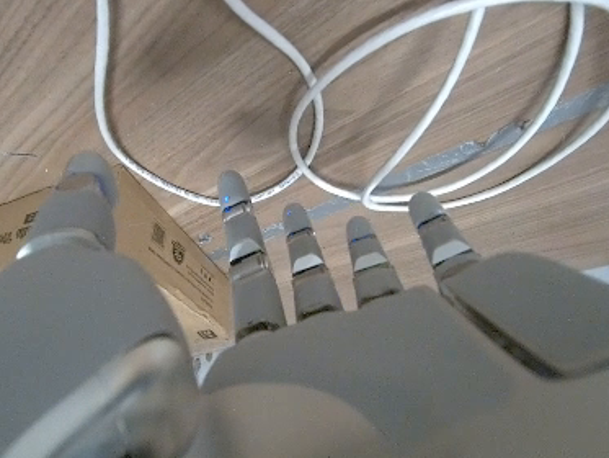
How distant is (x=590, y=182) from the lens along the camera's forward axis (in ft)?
1.078

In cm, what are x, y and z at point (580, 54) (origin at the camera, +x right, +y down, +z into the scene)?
(14.9, -8.9, 23.1)

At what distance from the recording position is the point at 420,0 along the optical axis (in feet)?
0.629

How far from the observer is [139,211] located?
0.265 m

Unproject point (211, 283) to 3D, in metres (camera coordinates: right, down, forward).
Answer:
(-0.098, 0.052, 0.365)

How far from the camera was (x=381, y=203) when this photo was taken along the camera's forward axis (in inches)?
12.15

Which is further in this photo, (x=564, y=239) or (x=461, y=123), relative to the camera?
(x=564, y=239)

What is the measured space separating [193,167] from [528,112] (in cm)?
22.6

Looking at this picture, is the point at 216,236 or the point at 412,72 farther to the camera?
the point at 216,236

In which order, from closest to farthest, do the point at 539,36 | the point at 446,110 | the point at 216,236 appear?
the point at 539,36
the point at 446,110
the point at 216,236

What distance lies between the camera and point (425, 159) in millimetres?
286

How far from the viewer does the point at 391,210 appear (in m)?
0.320

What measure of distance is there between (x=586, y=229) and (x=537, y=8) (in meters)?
0.252

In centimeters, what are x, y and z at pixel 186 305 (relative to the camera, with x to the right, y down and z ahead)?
(-10.6, 6.2, 31.2)

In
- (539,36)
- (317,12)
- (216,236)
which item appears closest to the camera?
(317,12)

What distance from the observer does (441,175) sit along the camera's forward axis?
303mm

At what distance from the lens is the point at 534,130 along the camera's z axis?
252 millimetres

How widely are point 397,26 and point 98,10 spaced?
0.447 ft

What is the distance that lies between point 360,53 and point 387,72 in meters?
0.047

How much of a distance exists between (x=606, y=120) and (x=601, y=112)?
1.5 centimetres

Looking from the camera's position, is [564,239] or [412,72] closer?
[412,72]

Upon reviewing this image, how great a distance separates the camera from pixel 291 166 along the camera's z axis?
275 millimetres

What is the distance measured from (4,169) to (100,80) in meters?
0.143
